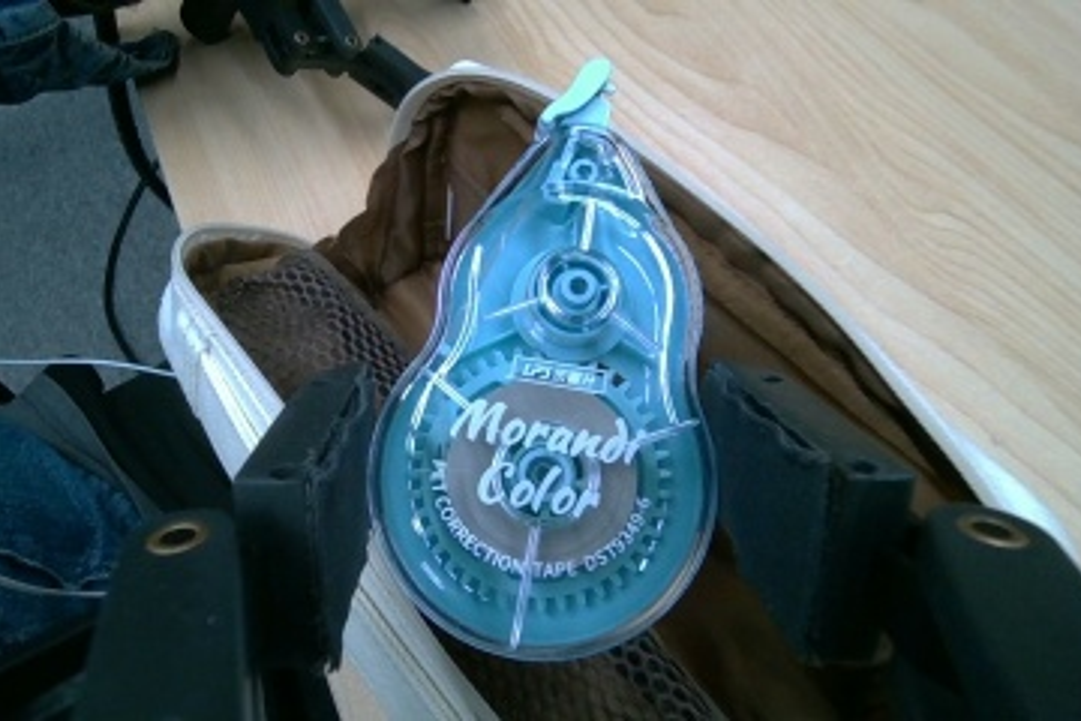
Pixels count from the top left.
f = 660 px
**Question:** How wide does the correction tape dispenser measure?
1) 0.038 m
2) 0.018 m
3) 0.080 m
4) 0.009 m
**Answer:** 1) 0.038 m

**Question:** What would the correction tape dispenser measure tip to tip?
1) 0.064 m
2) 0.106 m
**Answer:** 1) 0.064 m

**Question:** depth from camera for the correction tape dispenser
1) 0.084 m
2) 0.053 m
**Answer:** 1) 0.084 m

